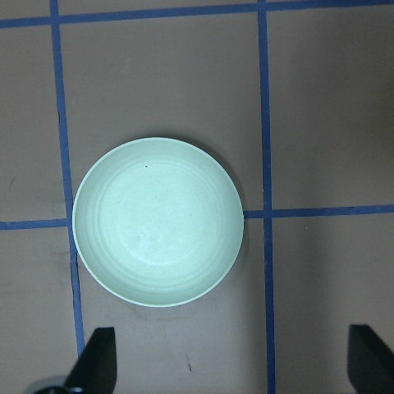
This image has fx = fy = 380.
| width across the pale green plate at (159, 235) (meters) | 0.202 |
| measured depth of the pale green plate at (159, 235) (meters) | 0.470 |
